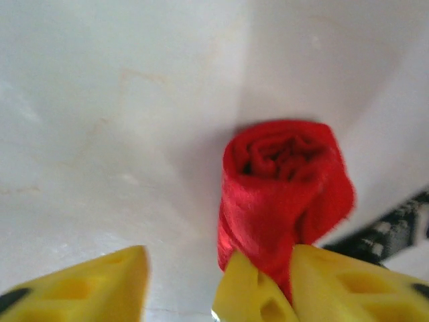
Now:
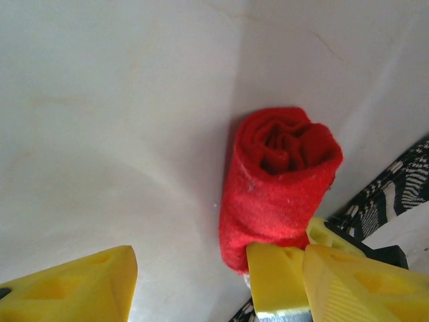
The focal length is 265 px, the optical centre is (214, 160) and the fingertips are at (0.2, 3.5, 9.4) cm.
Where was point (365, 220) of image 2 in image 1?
[395, 239]
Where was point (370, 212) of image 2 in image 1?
[400, 231]
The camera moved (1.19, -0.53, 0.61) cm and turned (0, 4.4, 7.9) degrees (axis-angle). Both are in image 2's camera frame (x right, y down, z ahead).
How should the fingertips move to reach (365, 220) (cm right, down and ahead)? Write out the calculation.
Same point in image 1: (395, 239)
Lens distortion: small
Without the rotation = (395, 239) rotated by (0, -4.4, -7.9) degrees = (375, 212)
Parallax in x = 375 - 365 = 10 px
Pixels from centre = 375 - 214 = 161 px
Depth = (focal length · move right - pixels from centre · move ahead) / parallax = (265 · 1.19 - 161 · 0.61) / 10 = (315.35 - 98.21) / 10 = 217.14 / 10 = 21.7 cm
Right of the camera ≈ 12.5 cm
Down from the camera ≈ 5.0 cm
From the fingertips = (right, down, depth) - fingertips = (12.5, 5.0, 21.7) - (0.2, 3.5, 9.4) = (12.3, 1.5, 12.3) cm
Would closing now pinch that exact spot? no
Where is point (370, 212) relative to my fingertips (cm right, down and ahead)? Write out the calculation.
Same point in image 1: (400, 231)
Lens distortion: small
Without the rotation = (400, 231) rotated by (0, -4.4, -7.9) degrees = (379, 204)
Parallax in x = 379 - 370 = 9 px, too small to triangulate
Estimated depth ≈ 22.1 cm
Right of the camera ≈ 13.2 cm
Down from the camera ≈ 4.4 cm
From the fingertips = (right, down, depth) - fingertips = (13.2, 4.4, 22.1) - (0.2, 3.5, 9.4) = (13.0, 0.9, 12.7) cm
Would closing now pinch that exact spot? no
